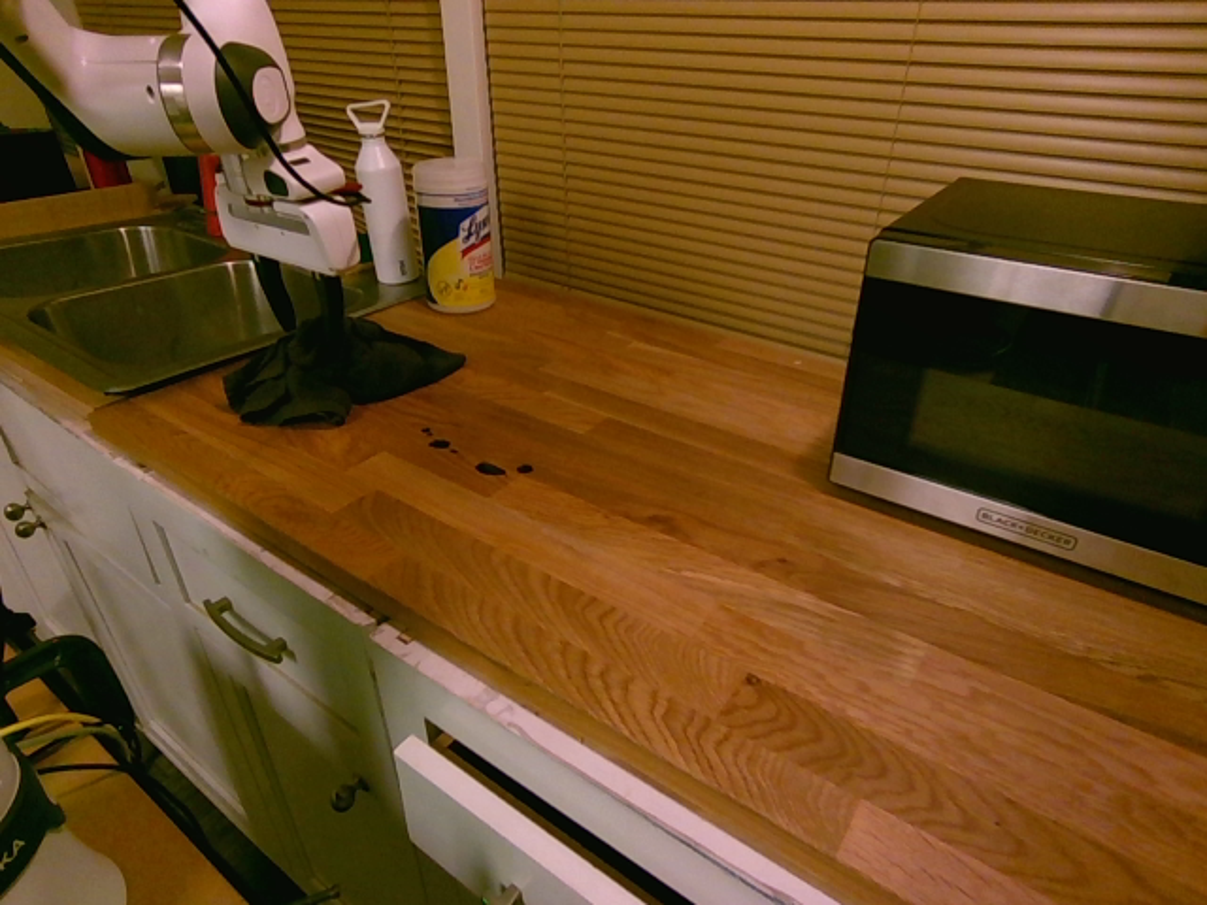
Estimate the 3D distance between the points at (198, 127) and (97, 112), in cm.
7.9
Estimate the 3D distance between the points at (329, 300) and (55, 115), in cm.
27.6
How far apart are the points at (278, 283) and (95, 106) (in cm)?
26.9
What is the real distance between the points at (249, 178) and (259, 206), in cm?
3.7
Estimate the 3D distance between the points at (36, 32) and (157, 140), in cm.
10.7
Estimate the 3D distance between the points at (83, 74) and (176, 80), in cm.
7.3
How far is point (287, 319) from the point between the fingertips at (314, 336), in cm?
4.3
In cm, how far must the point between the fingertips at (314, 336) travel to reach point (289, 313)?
4.5
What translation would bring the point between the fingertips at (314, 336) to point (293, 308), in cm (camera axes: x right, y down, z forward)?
-2.9, -3.6, 1.2
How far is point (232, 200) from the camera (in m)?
0.815
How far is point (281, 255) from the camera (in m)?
0.807
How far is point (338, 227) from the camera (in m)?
0.755
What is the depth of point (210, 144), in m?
0.650
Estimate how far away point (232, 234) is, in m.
0.847
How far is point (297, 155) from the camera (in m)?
0.751
